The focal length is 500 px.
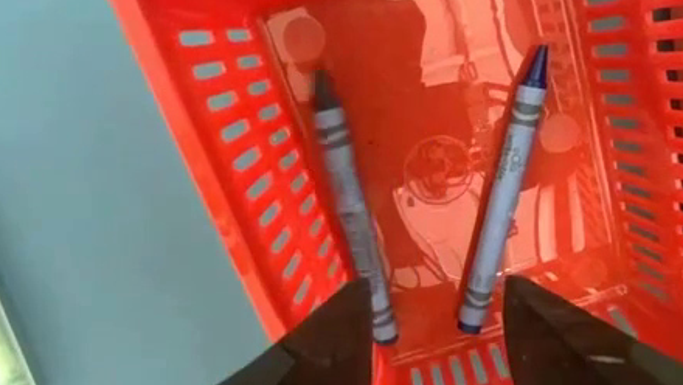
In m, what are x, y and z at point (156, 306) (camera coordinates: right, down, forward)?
(-0.061, 0.038, 0.173)

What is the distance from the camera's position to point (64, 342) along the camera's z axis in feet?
0.58

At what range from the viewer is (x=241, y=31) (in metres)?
0.14

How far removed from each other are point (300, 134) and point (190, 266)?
0.191ft

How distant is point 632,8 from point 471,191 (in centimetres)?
6.5

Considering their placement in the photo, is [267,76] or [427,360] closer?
[267,76]

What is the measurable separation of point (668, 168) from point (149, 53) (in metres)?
0.12

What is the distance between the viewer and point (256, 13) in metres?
0.14

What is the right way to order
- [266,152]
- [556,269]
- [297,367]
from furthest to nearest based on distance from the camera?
[556,269] > [266,152] > [297,367]

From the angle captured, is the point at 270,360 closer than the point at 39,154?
Yes

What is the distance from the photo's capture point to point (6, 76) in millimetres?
156

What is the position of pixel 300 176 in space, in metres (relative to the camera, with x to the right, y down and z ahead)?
(-0.011, -0.004, 0.145)

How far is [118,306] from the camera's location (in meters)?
0.17

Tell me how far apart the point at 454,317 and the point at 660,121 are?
0.09m

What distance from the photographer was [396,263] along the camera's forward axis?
0.536 ft

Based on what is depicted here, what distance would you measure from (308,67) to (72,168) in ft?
0.26

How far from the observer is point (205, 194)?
0.10 m

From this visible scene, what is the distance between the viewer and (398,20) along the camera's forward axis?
14.5 cm

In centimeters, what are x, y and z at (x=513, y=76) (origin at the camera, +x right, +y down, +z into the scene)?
(5.0, -3.4, 14.7)

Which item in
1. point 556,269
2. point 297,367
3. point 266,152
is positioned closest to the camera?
point 297,367

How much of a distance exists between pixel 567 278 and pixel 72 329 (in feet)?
0.55

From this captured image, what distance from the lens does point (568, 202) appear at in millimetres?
155
